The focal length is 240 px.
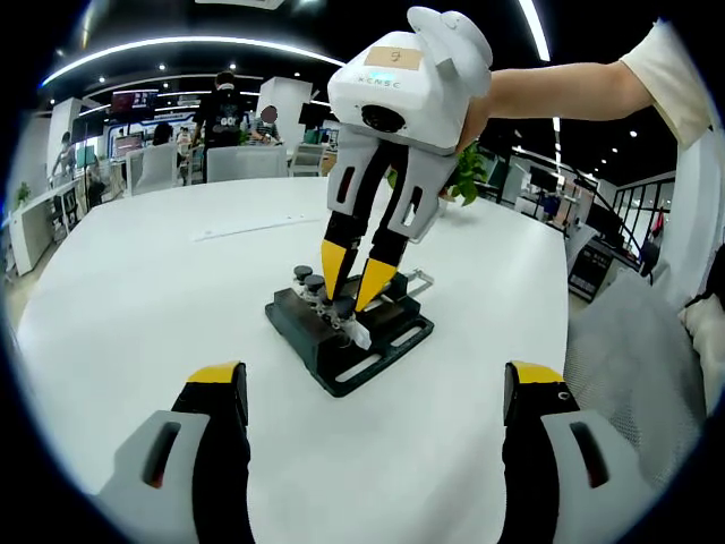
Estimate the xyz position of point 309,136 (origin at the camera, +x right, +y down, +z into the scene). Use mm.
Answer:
(-1085, -2226, 3711)

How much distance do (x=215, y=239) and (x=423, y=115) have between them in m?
0.449

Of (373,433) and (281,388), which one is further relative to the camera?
(281,388)

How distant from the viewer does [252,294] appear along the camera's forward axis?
279 millimetres

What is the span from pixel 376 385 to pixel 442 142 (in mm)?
198

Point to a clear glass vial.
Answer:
[352,331]

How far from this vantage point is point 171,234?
14.99 inches

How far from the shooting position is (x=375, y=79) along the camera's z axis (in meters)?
0.083

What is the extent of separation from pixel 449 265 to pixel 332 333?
1.097 ft

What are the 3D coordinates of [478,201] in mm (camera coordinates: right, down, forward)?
(769, -438, 1549)

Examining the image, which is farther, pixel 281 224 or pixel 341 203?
pixel 281 224

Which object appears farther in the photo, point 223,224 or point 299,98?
point 299,98

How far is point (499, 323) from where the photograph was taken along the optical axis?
0.307 m

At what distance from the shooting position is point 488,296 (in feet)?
1.230

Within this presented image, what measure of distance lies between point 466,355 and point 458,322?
61mm

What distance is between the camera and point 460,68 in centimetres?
7.9

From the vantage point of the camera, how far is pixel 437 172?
0.143m

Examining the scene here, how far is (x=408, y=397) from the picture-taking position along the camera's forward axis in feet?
0.615
